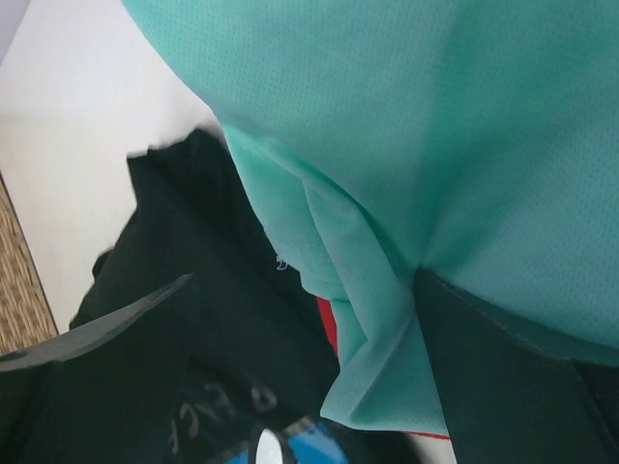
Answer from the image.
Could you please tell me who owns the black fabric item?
I'm sorry, but I can't tell who owns it from a photo.
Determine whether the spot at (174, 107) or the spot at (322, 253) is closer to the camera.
The spot at (322, 253).
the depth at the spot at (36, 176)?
0.436 metres.
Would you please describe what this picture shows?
Two dark gripper fingers are seen over a pale surface with a teal piece of fabric, a black piece of fabric with a printed design, a bit of red showing beneath the teal one, and a woven tan surface at the left edge.
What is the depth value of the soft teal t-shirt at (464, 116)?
0.102 metres.
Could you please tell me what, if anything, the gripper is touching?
One of the gripper's fingers appears to be touching the teal fabric.
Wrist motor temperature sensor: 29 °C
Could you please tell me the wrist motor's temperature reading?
29 °C
